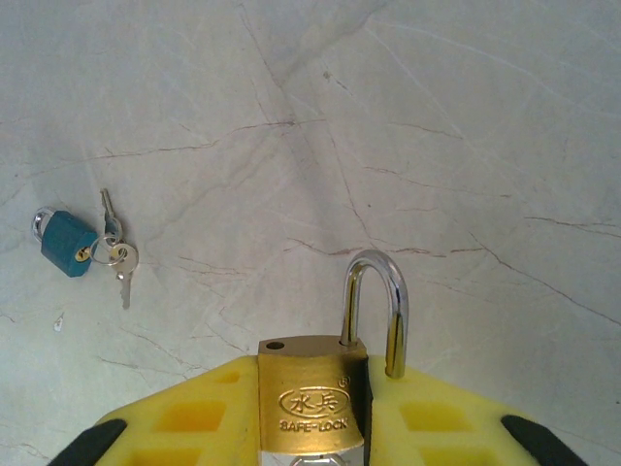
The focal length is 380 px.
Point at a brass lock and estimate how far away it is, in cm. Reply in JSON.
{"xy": [313, 378], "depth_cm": 8.2}
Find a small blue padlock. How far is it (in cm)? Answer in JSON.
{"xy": [68, 238], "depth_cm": 17.9}
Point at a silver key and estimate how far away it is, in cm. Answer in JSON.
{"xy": [121, 251], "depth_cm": 17.8}
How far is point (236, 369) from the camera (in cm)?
8.3
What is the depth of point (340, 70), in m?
0.14
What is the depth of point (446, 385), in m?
0.07
